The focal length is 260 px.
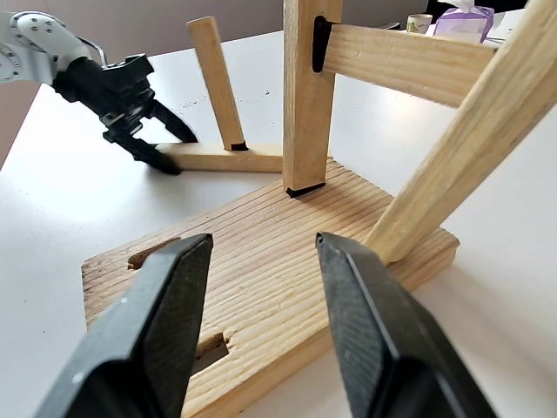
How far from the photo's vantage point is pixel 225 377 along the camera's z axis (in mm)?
132

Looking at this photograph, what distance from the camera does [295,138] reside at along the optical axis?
7.85 inches

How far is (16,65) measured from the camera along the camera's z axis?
0.253 metres

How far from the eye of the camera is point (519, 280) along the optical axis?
17.9 cm

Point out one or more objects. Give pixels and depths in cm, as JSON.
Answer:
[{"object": "slotted seat board", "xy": [287, 219], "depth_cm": 20.1}]

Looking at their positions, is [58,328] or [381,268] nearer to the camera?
[381,268]

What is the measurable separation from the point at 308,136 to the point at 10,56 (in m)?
0.301

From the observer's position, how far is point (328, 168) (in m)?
0.246

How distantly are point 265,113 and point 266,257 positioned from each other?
0.302 m

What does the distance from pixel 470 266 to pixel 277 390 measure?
159 millimetres

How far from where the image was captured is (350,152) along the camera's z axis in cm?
31.1

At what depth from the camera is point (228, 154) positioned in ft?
0.976

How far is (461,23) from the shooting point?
1.730 ft

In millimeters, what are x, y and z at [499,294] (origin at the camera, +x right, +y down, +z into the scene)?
(148, 46, 174)

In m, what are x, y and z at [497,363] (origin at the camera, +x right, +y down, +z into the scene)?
(0.124, 0.077, 0.146)

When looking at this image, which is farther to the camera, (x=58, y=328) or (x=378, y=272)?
(x=58, y=328)

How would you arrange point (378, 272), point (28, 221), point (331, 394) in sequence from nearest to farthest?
point (378, 272), point (331, 394), point (28, 221)

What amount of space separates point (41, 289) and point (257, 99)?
1.276 ft
